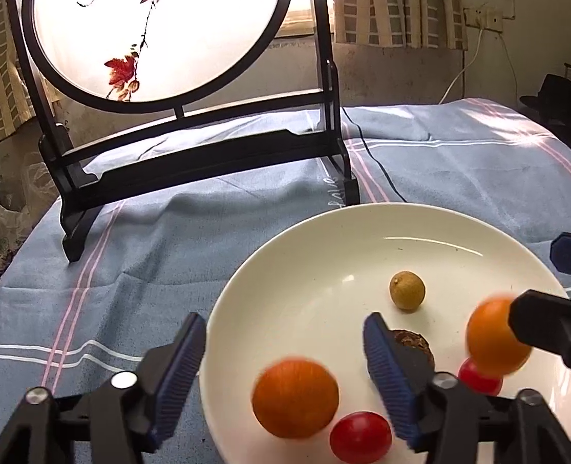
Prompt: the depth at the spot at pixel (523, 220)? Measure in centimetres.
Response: approx. 27.5 cm

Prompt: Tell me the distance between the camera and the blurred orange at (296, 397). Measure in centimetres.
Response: approx. 13.1 cm

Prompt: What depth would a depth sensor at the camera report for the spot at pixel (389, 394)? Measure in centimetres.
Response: approx. 8.3 cm

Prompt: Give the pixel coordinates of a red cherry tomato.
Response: (359, 436)

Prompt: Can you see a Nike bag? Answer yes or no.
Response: no

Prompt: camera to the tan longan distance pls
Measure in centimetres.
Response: approx. 20.0 cm

